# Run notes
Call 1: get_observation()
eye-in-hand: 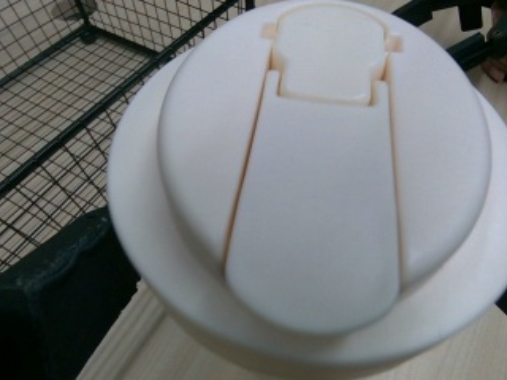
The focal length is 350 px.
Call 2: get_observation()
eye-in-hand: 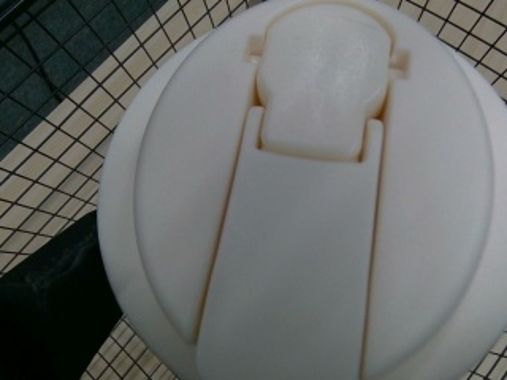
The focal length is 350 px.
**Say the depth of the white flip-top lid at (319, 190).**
0.055 meters

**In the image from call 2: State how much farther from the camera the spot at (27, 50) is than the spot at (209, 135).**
1.056 meters

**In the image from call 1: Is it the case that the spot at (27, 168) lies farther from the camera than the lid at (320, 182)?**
yes

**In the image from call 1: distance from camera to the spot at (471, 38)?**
0.240 meters

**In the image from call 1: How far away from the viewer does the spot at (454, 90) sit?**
0.062 meters

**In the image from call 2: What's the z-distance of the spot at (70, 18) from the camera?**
1.135 meters

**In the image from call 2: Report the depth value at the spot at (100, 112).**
0.289 meters

